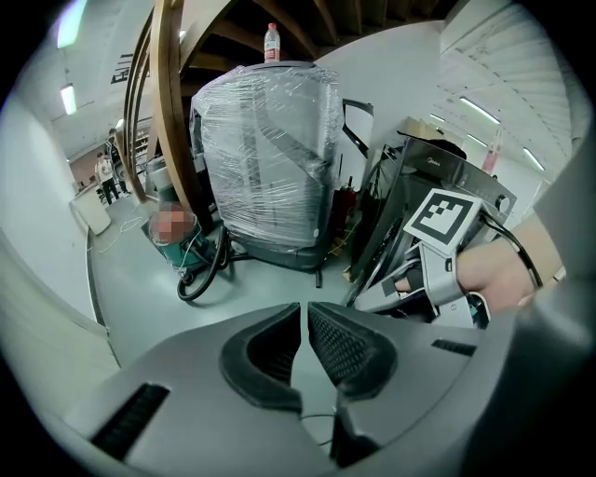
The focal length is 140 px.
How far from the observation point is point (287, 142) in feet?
1.531

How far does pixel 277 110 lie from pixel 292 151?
0.160m

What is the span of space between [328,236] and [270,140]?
67.6cm

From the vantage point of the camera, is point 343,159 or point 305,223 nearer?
point 305,223

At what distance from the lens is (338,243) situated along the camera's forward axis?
1.142 m

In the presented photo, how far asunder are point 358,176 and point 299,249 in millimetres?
960

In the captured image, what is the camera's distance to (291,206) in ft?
2.069

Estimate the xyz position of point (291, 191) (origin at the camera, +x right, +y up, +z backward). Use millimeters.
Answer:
(-25, 191, -587)

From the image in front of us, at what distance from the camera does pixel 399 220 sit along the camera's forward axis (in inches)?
18.88

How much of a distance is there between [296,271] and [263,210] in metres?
0.495

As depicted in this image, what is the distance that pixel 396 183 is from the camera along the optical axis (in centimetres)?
42.6

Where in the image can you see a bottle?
[273, 42]

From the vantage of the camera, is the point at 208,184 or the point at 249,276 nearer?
the point at 249,276

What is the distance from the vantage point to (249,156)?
513 mm

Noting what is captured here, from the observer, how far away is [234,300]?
78.2 centimetres

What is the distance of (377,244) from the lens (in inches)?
23.48

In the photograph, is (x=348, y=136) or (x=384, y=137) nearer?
(x=348, y=136)

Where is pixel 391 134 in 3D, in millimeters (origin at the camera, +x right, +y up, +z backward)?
(1065, 1152, -1210)
